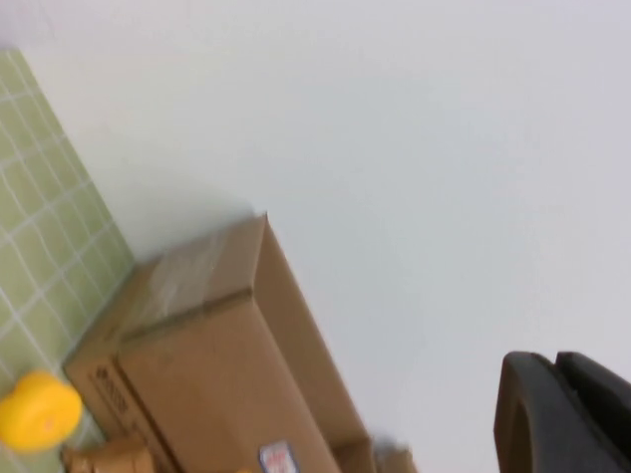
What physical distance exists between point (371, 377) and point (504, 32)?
379 millimetres

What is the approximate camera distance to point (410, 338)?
2.151ft

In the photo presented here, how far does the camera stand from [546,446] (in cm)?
7.8

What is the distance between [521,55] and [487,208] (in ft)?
0.48

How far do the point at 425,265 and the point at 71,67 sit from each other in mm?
385

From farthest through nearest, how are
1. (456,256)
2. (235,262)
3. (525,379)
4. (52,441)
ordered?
(456,256) → (235,262) → (52,441) → (525,379)

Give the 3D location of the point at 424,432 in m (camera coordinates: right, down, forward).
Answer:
(0.126, 0.229, 0.701)

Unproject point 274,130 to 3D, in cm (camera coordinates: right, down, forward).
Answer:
(-3.8, -10.0, 56.7)

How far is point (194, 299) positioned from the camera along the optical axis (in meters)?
0.43

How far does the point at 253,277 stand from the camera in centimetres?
42.9

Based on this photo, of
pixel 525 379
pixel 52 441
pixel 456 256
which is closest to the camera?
pixel 525 379

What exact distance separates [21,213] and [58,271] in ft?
0.17

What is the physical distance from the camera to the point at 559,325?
65.2cm

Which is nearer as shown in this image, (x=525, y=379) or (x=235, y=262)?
(x=525, y=379)

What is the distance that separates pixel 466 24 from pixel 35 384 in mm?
450

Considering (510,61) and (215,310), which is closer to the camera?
(215,310)

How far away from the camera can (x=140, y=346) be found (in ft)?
1.35

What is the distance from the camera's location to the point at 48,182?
50.0cm

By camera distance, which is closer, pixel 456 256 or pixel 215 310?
pixel 215 310

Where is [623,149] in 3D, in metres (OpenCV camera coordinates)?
(0.297, -0.084, 0.588)

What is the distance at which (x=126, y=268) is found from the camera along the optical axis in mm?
580

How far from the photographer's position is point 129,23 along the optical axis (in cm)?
52.9

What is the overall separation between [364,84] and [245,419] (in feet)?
1.03
